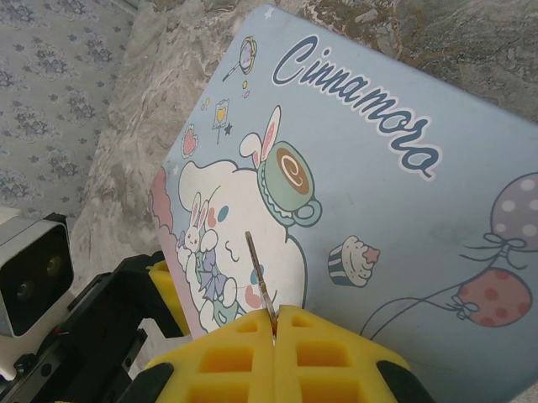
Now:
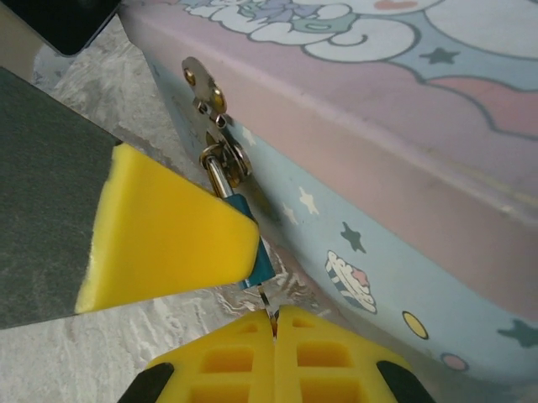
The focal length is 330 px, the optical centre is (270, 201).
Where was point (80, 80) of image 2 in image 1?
[106, 165]
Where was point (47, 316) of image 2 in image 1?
out of view
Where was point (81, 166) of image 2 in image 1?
out of view
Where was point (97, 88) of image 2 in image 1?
[121, 172]
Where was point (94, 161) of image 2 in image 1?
out of view
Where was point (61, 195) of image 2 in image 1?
out of view
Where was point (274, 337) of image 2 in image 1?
on the gripper
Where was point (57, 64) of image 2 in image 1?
[85, 150]
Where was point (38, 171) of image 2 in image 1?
out of view
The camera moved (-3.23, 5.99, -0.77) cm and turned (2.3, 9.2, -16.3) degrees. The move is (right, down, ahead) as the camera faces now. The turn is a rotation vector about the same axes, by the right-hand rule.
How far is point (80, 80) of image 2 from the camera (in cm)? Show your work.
Match in image 1: (106, 165)
Lens distortion: small
Corrected for the turn = (106, 165) rotated by (-2.3, -9.2, 16.3) degrees = (53, 119)
Parallax in y = 119 - 80 = 39 px
Pixels from centre = 119 - 201 = -82 px
Depth = (focal length * move down - pixels from centre * move ahead) / parallax = (330 * 5.99 - (-82) * (-0.77)) / 39 = (1976.7 - 63.14) / 39 = 1913.56 / 39 = 49.1 cm
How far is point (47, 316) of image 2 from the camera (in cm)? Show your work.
Match in image 1: out of view, so can't triangulate
Depth by eye ≈ 6.2 cm
